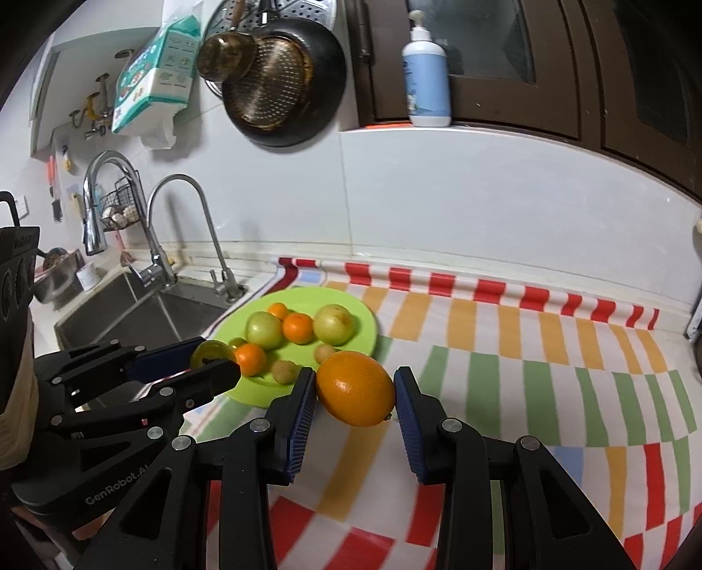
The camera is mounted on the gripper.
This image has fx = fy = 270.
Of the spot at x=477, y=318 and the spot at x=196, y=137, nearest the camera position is the spot at x=477, y=318.
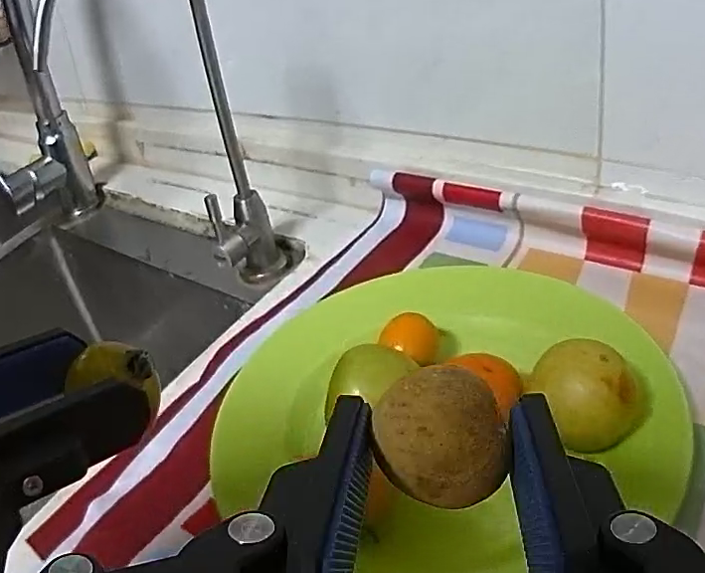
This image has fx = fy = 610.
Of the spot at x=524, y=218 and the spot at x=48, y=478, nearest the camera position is the spot at x=48, y=478.
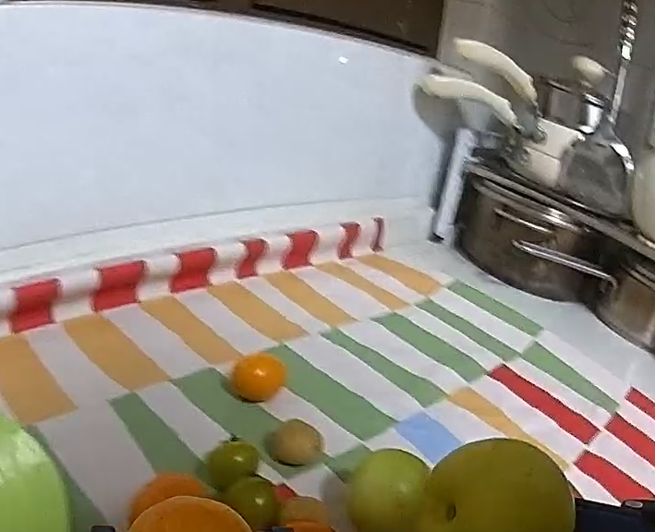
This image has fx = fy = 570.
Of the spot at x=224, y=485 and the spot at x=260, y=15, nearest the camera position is the spot at x=224, y=485.
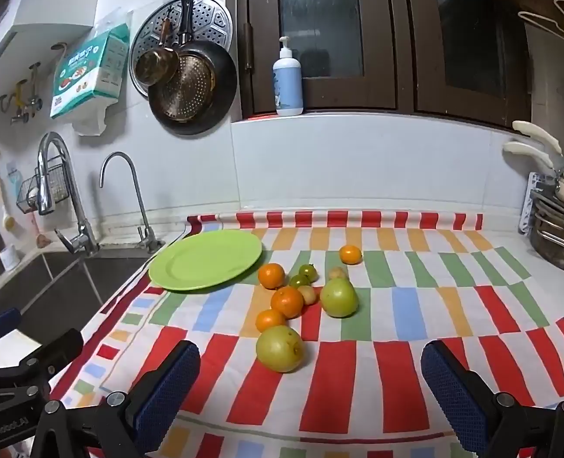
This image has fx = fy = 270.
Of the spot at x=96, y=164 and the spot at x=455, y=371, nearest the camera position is the spot at x=455, y=371.
